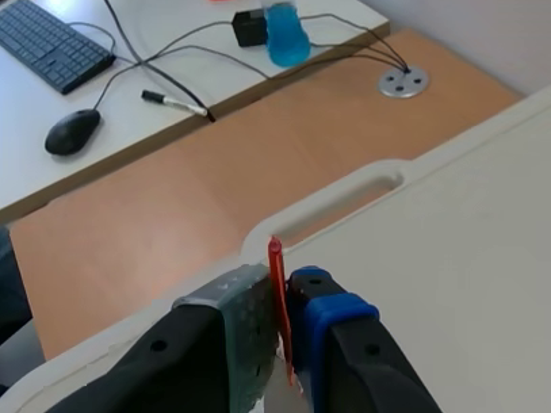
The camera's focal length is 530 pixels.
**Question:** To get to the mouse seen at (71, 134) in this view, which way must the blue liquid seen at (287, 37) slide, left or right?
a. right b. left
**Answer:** b

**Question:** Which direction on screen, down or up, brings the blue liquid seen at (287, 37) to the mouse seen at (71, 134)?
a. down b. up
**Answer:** a

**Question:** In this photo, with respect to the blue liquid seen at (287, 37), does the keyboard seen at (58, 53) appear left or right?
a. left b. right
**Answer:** a

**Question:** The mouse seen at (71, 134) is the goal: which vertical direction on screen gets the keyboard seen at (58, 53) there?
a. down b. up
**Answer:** a

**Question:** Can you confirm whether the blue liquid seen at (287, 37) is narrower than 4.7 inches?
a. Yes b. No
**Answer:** a

